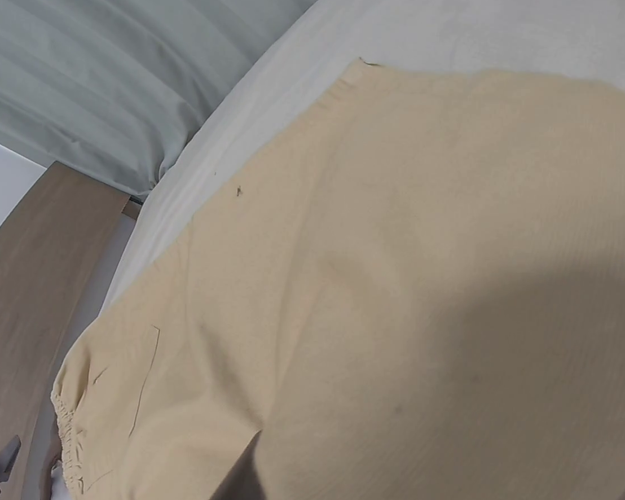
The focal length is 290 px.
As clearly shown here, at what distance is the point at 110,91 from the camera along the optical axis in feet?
2.889

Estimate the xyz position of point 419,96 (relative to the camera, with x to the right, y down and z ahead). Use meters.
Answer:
(0.067, -0.094, 0.166)

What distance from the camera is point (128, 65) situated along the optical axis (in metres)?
0.816

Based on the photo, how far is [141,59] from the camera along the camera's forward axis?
0.824 meters

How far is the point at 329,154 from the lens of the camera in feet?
0.634

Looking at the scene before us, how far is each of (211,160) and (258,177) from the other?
12.00 inches

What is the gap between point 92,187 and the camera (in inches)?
42.07

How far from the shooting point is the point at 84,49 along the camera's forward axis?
2.437ft

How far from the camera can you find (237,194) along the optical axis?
24.0 centimetres

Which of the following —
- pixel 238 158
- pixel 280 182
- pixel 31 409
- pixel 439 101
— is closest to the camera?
pixel 439 101

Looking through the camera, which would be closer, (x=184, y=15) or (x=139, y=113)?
(x=184, y=15)

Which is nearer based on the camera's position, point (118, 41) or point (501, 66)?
point (501, 66)

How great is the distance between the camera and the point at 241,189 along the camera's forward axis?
0.784 ft

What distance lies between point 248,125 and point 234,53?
0.712 meters

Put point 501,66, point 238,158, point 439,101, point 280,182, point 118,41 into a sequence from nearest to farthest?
point 501,66, point 439,101, point 280,182, point 238,158, point 118,41

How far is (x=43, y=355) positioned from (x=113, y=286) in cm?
32.3

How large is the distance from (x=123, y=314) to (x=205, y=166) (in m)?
0.325

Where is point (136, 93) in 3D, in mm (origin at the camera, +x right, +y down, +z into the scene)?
(-635, -594, 908)

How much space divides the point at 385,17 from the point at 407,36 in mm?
90

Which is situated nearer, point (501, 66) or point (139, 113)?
point (501, 66)

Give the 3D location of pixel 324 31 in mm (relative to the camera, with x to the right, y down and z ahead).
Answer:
(23, -343, 406)

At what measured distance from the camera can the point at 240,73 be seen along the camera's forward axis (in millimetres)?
936

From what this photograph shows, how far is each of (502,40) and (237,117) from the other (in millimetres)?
496
